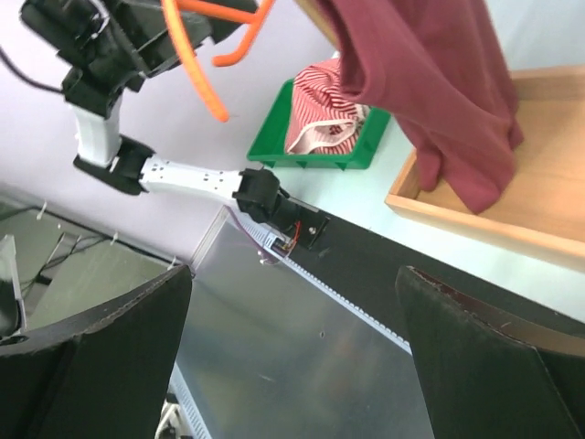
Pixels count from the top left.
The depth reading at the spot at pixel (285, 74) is 100.2 cm.
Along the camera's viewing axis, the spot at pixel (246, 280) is 79.9 cm out.
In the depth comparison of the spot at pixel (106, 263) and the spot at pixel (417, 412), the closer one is the spot at pixel (417, 412).
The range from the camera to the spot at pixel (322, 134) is 75.8 cm.
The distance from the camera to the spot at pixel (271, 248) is 78.4 cm.
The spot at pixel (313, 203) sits 75.6 cm from the camera.
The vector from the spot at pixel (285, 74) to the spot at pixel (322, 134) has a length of 34.6 cm.
